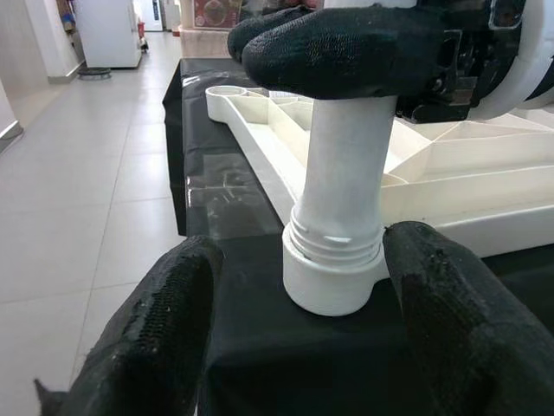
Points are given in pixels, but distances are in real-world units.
Q1. Tell me how far it is between the point at (525, 94) and the point at (342, 313).
A1. Around 0.128 m.

Q2. depth of the point at (144, 330)
A2. Around 0.061 m.

Q3. Checking: how far is the point at (286, 187) from my camera right now?
A3. Around 0.255 m.

Q4. From this vantage point, how far off is the point at (422, 78)?
A4. Around 0.110 m.

Q5. Which one's nearer, the point at (525, 94) or the point at (327, 196)?
A5. The point at (525, 94).

Q6. Could you check if the point at (237, 84) is closer to the camera than 1 m? True or false?
A6. True.

Q7. Say whether the point at (342, 313) is located less than 0.34 m from the camera that shot this. True or false?
A7. True.

